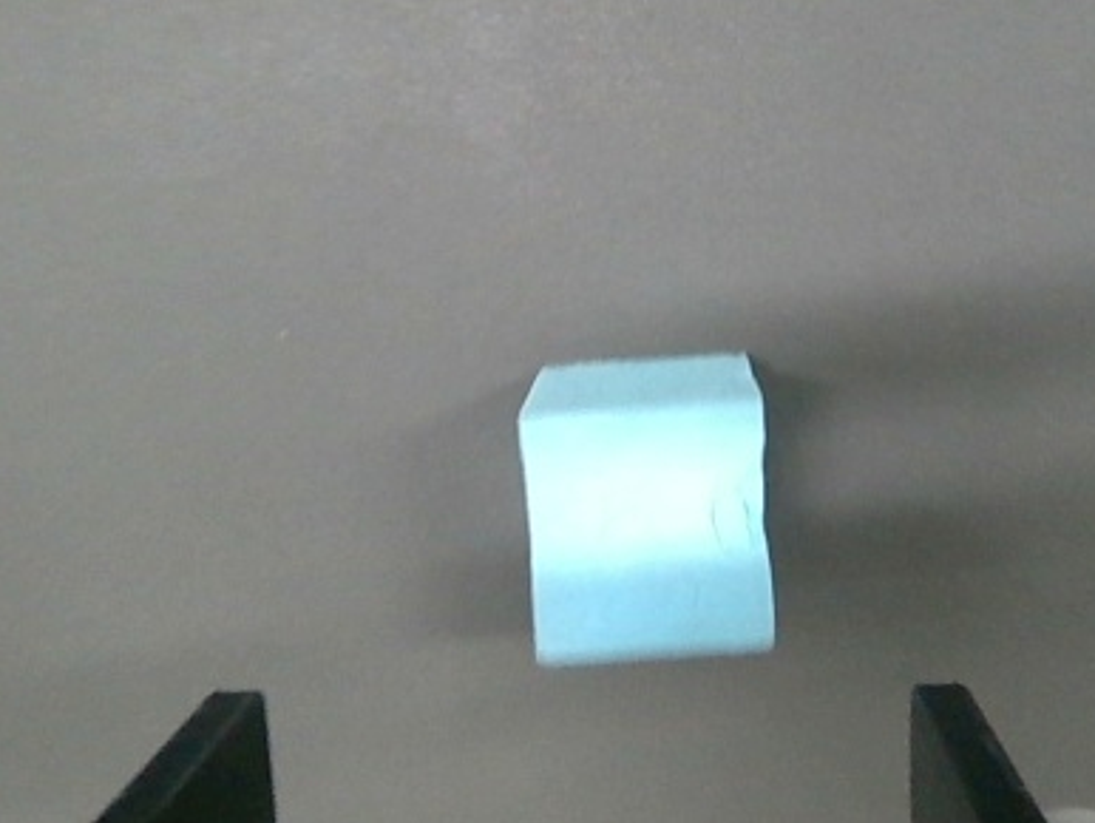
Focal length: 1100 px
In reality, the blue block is 5.3 cm wide.
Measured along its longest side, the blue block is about 7.7 cm.
